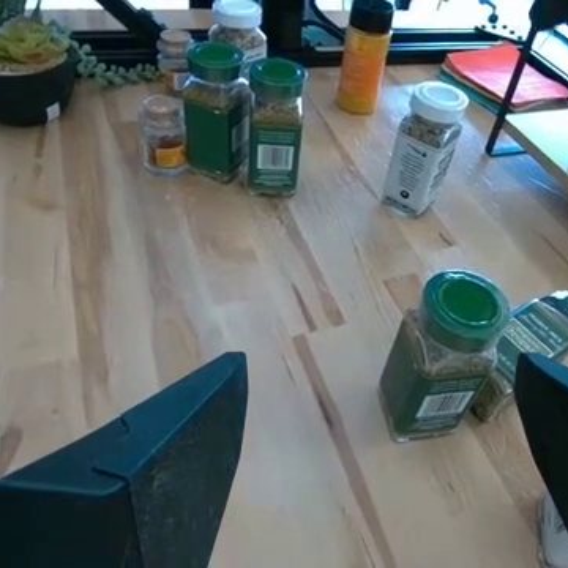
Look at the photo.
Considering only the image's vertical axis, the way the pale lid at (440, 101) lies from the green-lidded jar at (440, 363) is up.
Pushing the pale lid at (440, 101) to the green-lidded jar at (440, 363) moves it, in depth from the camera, closer
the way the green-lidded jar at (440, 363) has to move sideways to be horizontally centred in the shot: left.
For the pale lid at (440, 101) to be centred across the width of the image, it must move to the left.
